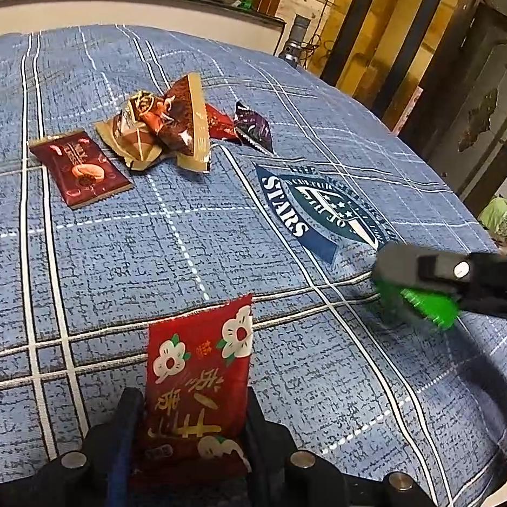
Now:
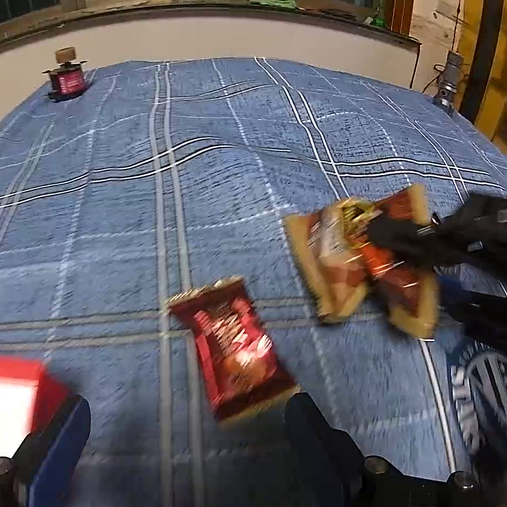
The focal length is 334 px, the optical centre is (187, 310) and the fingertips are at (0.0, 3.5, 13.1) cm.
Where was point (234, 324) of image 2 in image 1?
[79, 149]
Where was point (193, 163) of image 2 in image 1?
[53, 82]
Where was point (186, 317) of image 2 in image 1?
[42, 154]
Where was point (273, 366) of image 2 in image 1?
[111, 170]
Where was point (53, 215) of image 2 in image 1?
out of view
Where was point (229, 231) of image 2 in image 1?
[77, 118]
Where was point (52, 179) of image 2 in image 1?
out of view
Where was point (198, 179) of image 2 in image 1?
[56, 91]
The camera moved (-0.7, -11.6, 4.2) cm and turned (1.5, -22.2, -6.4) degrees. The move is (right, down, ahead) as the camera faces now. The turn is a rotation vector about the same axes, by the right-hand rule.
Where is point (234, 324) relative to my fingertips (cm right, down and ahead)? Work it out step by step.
In image 1: (79, 149)
Lens distortion: too large to triangulate
Depth by eye ~ 17.6 cm
Right of the camera = (x - centre x) * depth / focal length = (234 - 187) * 17.6 / 334 = 2.5 cm
Down from the camera = (y - centre y) * depth / focal length = (324 - 310) * 17.6 / 334 = 0.7 cm
From the fingertips = (right, down, depth) - fingertips = (2.5, 0.7, 17.6) - (0.0, 3.5, 13.1) = (2.5, -2.8, 4.5) cm
Would closing now pinch that exact spot? no
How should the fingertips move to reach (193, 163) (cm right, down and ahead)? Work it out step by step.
In image 1: (53, 82)
Lens distortion: too large to triangulate
Depth by eye ~ 25.8 cm
Right of the camera ~ 0.6 cm
Down from the camera ~ -12.2 cm
From the fingertips = (right, down, depth) - fingertips = (0.6, -12.2, 25.8) - (0.0, 3.5, 13.1) = (0.6, -15.7, 12.7) cm
Would closing now pinch that exact spot? no
